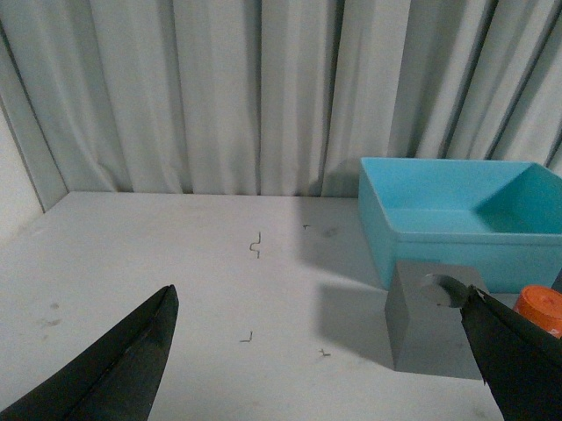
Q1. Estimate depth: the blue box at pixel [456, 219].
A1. about 626 mm

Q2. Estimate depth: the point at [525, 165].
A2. about 610 mm

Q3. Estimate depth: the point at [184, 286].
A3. about 480 mm

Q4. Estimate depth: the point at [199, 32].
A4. about 522 mm

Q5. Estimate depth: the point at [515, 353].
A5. about 79 mm

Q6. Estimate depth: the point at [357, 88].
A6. about 561 mm

